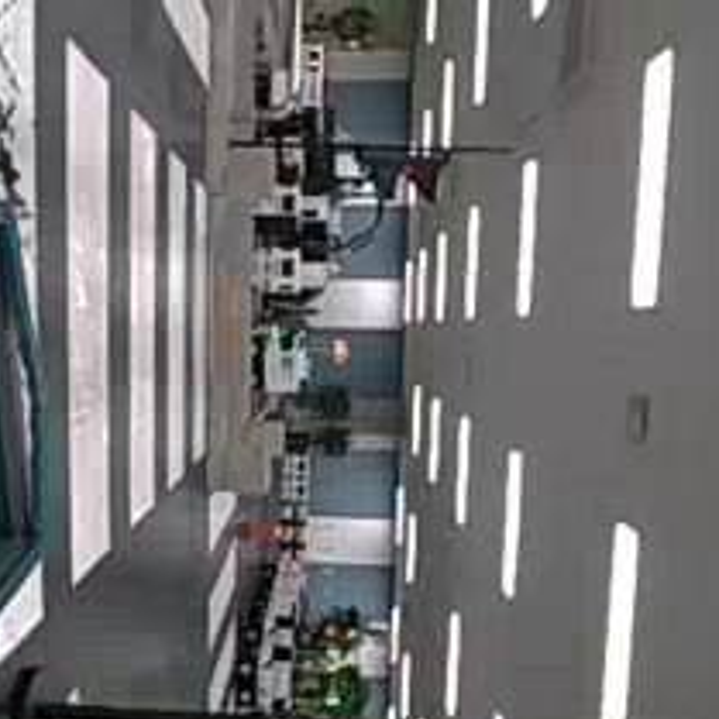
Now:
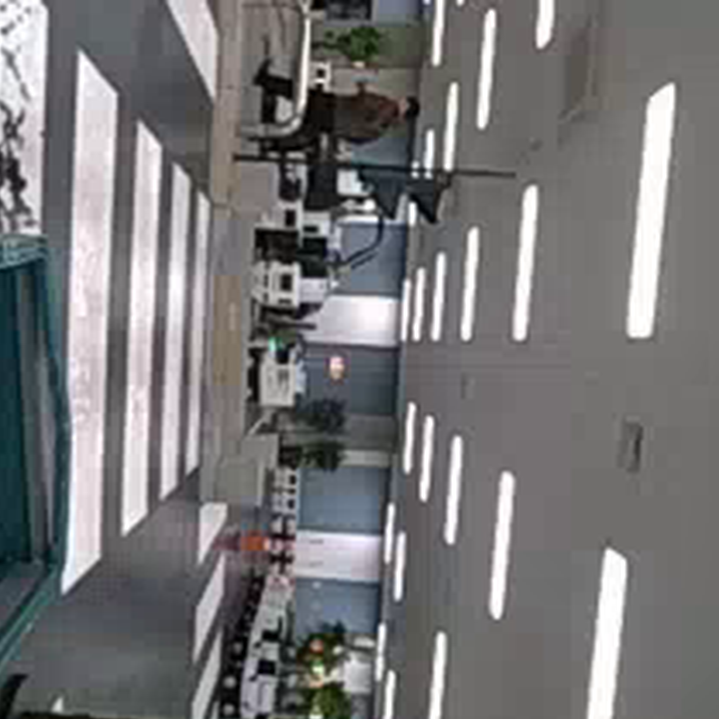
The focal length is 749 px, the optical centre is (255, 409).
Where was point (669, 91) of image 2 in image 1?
[667, 54]
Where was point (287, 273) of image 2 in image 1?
[287, 259]
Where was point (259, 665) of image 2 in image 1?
[274, 651]
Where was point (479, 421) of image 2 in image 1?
[484, 399]
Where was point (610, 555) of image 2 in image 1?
[621, 529]
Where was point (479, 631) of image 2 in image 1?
[492, 610]
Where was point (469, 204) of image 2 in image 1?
[468, 182]
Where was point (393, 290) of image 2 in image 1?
[395, 273]
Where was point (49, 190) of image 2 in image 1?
[43, 181]
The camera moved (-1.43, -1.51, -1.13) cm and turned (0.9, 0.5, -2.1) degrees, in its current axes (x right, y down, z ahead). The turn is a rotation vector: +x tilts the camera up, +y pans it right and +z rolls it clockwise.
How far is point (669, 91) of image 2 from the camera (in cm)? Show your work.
Same point in image 1: (667, 54)
Lens distortion: small
With the camera's turn undone = (667, 54) rotated by (-0.9, -0.5, 2.1) degrees = (668, 85)
Shift in y = 85 - 91 = -6 px, too small to triangulate
Depth ≈ 370.9 cm
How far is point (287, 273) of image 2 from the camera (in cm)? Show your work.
Same point in image 1: (287, 259)
Lens distortion: small
With the camera's turn undone = (287, 259) rotated by (-0.9, -0.5, 2.1) degrees = (286, 272)
Shift in x = 286 - 287 = -1 px, too small to triangulate
Depth ≈ 916.3 cm
